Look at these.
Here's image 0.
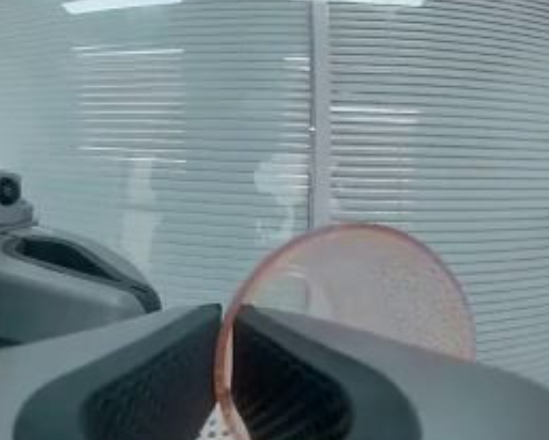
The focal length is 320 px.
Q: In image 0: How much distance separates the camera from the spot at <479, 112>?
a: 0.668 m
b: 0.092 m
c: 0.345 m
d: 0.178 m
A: a
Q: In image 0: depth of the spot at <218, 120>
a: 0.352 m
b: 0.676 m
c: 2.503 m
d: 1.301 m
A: b
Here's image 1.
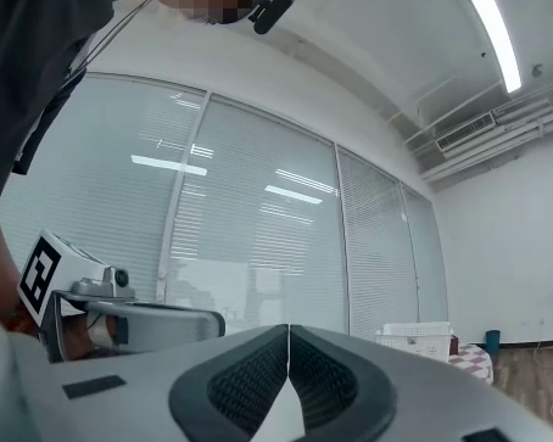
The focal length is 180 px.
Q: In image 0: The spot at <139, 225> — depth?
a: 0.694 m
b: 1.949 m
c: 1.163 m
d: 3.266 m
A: a
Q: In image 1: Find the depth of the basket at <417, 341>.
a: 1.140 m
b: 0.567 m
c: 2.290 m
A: b
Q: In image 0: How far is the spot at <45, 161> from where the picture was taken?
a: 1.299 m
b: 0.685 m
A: b
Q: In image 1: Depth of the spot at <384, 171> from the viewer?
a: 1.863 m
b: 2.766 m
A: a
